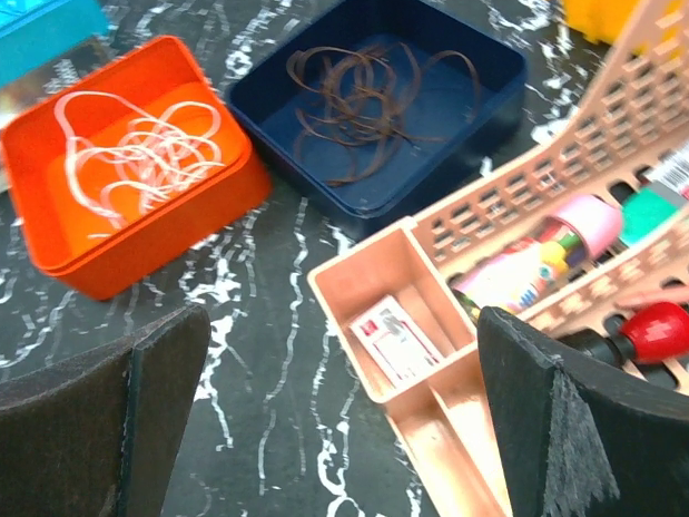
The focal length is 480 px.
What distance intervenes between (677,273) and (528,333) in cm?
26.8

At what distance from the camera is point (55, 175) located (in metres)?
0.48

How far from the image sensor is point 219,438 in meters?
0.34

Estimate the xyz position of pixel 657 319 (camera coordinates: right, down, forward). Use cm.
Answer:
(18.7, 3.6, 27.8)

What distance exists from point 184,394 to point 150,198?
344 millimetres

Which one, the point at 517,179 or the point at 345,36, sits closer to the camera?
the point at 517,179

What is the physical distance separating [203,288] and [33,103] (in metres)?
0.32

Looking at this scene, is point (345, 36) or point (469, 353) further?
point (345, 36)

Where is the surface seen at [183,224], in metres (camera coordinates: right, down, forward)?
(-0.128, -0.027, 0.389)

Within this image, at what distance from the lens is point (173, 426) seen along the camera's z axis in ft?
0.41

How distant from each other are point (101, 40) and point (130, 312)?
342 mm

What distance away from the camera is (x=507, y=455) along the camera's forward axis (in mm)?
120

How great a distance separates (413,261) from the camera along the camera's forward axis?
0.980ft

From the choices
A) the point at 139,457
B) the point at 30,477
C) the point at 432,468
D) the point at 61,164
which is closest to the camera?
the point at 30,477

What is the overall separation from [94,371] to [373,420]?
0.830ft

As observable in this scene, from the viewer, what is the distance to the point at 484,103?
0.41 m

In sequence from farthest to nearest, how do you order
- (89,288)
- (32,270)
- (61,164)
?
(61,164), (32,270), (89,288)

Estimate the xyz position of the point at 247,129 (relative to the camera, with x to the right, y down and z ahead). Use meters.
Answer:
(-0.077, -0.103, 0.390)

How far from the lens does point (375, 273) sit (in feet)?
1.02

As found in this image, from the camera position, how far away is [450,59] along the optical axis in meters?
0.43

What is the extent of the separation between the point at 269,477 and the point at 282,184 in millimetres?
233

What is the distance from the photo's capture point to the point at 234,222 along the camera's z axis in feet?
1.37

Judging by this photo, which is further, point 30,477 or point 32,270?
point 32,270
